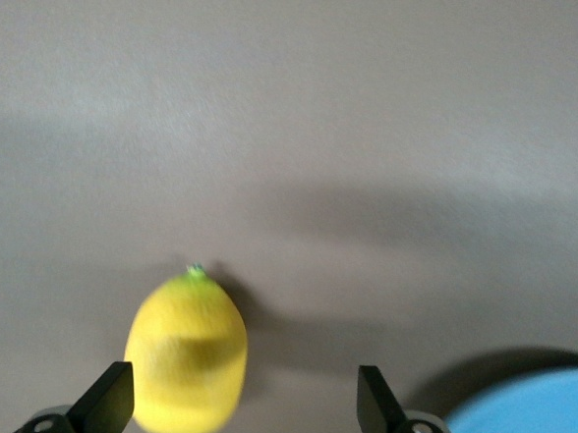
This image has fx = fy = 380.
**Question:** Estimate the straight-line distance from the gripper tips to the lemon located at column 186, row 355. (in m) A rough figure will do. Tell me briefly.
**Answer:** roughly 0.03 m

